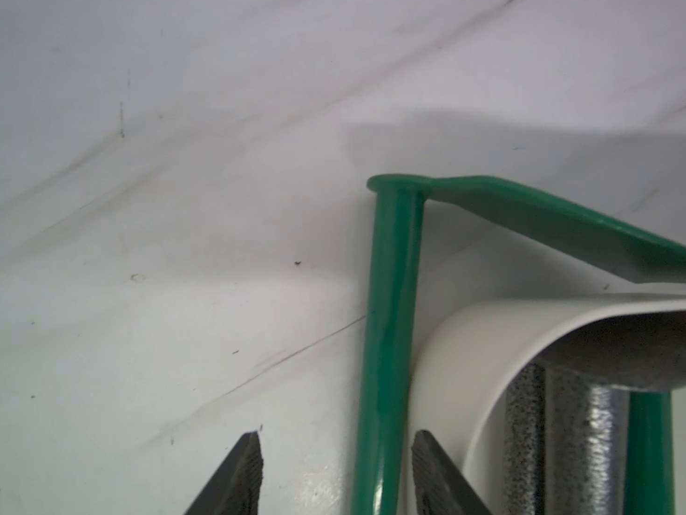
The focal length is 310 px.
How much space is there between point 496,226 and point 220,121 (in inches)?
5.76

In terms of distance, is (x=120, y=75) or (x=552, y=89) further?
(x=552, y=89)

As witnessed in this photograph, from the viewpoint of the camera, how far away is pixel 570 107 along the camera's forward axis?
0.561ft

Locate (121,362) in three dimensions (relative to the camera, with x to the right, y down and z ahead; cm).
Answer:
(-10.9, 4.8, 14.5)

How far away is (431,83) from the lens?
6.37 inches

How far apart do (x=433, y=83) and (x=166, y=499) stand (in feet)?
0.78

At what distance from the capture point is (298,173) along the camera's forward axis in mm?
154

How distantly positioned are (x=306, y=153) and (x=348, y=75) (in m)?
0.04

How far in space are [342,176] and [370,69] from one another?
5.1 centimetres

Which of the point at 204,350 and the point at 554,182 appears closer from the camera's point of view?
the point at 204,350

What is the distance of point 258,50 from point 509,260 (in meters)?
0.16

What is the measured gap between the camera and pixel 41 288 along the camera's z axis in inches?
5.49

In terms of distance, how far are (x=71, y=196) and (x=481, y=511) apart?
0.624ft

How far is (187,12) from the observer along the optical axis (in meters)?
0.15

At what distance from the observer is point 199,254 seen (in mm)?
149

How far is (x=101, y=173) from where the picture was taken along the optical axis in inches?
5.61

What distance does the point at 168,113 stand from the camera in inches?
5.76

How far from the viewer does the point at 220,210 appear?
0.15 metres

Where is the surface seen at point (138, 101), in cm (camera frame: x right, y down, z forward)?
(-9.7, -6.9, 14.4)

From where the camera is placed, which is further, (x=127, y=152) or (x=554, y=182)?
(x=554, y=182)

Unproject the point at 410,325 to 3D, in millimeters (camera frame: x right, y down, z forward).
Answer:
(30, 29, 143)
